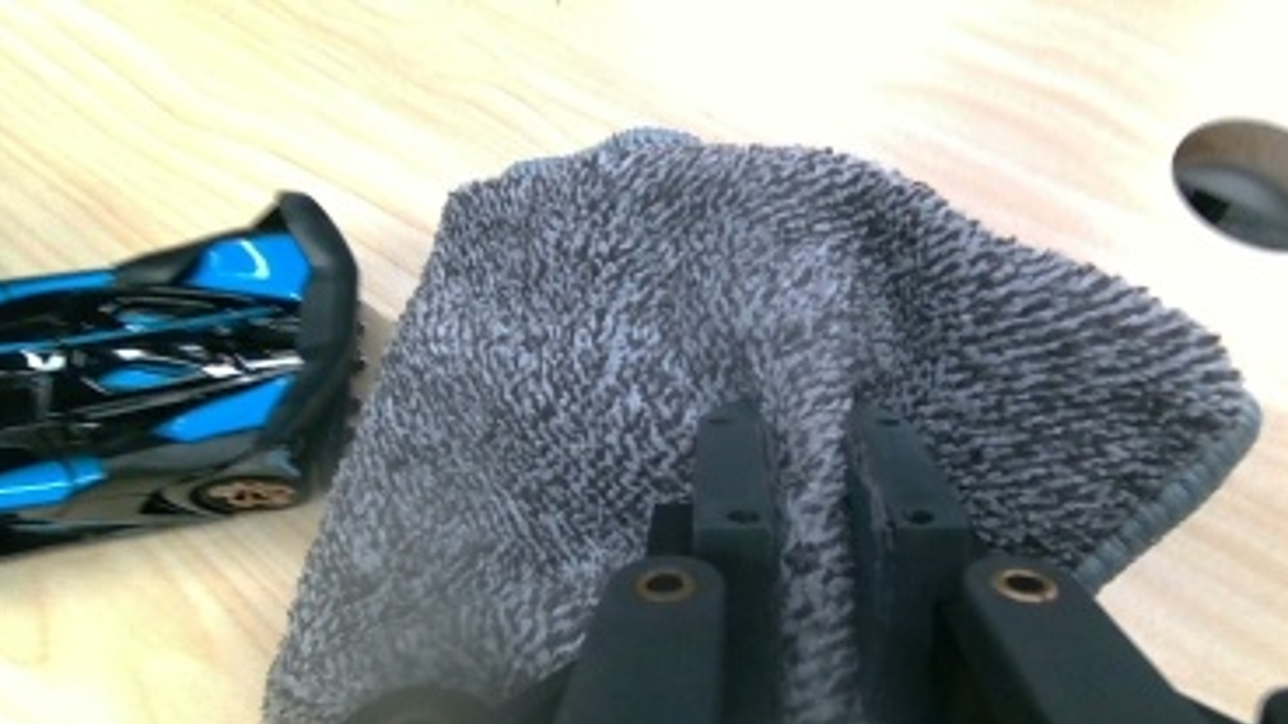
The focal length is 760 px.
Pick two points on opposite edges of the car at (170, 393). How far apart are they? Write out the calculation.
Real size ~ 6.3 cm
Opposite edges: (148, 257), (190, 516)
Apparent size = sqrt((190 - 148)**2 + (516 - 257)**2) = 262 px
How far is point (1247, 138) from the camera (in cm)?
22.6
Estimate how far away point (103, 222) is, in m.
0.220
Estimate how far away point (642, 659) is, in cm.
6.0
